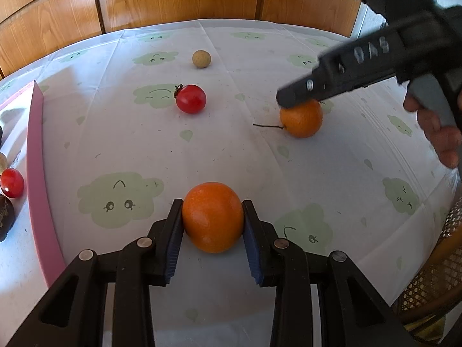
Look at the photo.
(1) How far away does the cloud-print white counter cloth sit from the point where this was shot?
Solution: Somewhere near 14.1 cm.
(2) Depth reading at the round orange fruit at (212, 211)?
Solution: The camera is 9.5 cm from the round orange fruit at (212, 211).
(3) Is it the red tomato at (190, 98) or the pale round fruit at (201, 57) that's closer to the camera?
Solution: It looks like the red tomato is nearer.
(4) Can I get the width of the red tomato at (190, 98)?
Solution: About 2.8 cm across.
